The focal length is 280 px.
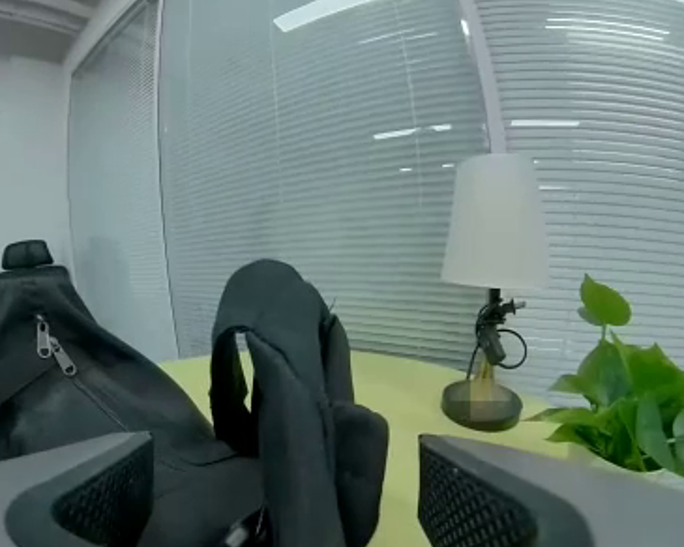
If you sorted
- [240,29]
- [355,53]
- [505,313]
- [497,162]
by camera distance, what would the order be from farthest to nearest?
[240,29]
[355,53]
[505,313]
[497,162]

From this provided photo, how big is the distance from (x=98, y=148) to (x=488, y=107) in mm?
1714

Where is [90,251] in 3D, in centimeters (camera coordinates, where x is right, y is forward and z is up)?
(-140.9, 121.6, 14.6)

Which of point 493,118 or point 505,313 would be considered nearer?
point 505,313

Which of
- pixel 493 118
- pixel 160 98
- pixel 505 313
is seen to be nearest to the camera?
pixel 505 313

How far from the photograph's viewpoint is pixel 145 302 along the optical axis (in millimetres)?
1052

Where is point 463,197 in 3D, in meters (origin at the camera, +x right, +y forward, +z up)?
(0.175, 0.398, 0.107)

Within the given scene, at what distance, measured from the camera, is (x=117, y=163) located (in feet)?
3.413

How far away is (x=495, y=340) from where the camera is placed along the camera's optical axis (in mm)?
398

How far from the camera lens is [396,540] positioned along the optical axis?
216 millimetres

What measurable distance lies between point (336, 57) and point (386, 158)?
1.071ft

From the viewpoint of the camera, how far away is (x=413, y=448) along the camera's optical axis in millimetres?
359

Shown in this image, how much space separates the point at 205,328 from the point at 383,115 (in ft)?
2.894

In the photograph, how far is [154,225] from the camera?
3.194 feet

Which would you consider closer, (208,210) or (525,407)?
(525,407)

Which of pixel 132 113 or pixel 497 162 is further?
pixel 132 113

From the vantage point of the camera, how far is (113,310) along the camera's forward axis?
1177 millimetres

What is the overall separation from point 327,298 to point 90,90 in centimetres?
186.6

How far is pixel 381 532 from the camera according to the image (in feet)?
0.739

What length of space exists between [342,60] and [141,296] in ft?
3.909

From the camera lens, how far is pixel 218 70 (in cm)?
80.0

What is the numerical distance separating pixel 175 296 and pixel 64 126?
5.514 ft

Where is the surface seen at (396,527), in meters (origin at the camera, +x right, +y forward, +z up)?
(0.068, 0.232, -0.255)
